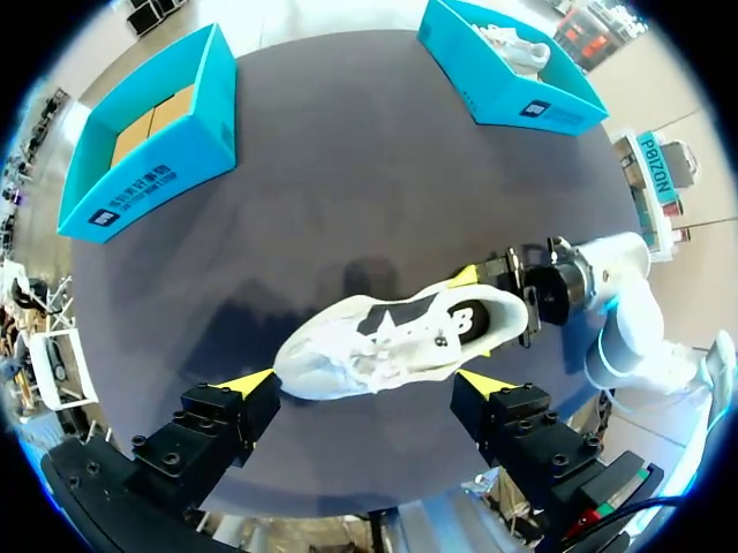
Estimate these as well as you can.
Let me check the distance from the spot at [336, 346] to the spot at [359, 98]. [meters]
about 0.375 meters
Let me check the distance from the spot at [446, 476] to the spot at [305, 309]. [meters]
about 0.388 meters
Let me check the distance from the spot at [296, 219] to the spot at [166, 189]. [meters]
about 0.225 meters
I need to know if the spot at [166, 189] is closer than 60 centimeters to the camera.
yep
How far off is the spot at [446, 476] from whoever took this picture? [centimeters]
about 32.0 centimeters
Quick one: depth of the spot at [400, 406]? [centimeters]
about 31.5 centimeters
